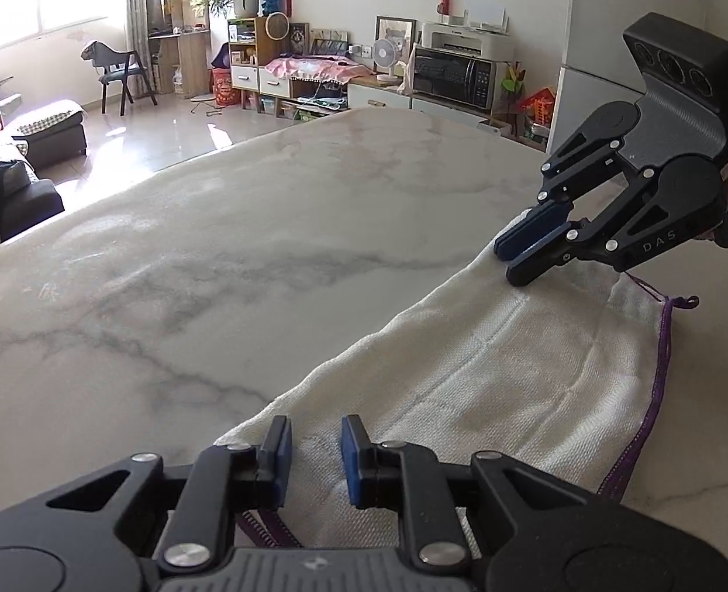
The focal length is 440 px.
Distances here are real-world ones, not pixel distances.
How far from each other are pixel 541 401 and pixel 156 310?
209mm

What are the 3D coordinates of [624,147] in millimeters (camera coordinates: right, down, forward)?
(167, -96, 228)

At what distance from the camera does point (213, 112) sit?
3298 mm

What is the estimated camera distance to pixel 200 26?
354.8cm

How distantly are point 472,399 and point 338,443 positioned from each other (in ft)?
0.208

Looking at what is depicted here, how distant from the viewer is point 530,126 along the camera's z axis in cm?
192.0

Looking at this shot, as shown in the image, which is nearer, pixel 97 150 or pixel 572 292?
pixel 572 292

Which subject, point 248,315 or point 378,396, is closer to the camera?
point 378,396

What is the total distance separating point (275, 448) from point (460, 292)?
0.522 ft

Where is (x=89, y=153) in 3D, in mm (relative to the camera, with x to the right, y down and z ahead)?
(-1959, -1082, 2582)

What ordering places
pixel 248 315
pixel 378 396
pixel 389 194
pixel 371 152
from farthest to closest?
pixel 371 152 → pixel 389 194 → pixel 248 315 → pixel 378 396

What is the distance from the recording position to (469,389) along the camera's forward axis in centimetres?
18.9

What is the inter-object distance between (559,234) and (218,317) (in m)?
0.200

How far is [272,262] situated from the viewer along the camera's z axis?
270 millimetres

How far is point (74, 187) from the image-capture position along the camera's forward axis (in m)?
2.104

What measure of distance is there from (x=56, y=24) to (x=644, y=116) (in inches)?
199.37

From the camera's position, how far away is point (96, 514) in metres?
0.058

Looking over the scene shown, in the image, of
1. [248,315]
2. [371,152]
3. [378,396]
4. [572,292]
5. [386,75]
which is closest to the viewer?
[378,396]

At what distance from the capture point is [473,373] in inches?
7.75

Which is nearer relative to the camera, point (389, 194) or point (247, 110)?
point (389, 194)

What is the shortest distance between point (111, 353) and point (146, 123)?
364.8 cm

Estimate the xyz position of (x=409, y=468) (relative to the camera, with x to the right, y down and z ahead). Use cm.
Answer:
(1.1, 3.8, 9.2)

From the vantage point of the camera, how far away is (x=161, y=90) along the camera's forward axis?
389.4 cm
